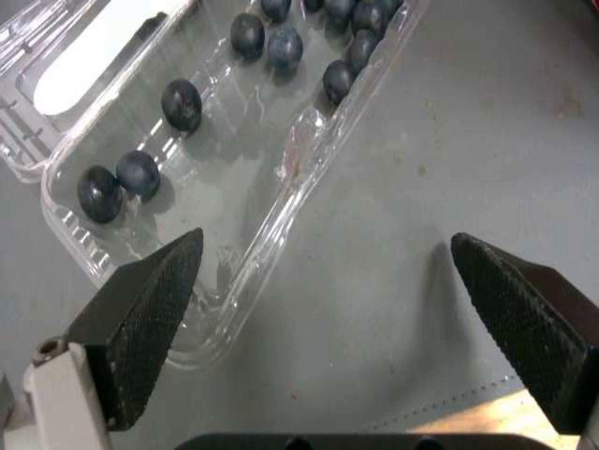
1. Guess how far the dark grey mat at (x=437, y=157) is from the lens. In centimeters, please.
14.7 centimeters
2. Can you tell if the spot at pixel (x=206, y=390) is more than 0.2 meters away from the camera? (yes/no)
no
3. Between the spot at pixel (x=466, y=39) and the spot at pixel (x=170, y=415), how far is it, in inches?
8.1 inches
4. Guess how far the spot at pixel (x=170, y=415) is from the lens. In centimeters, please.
12.4 centimeters
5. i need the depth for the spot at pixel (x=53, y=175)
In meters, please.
0.161 meters
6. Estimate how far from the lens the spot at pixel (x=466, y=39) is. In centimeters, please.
16.7 centimeters
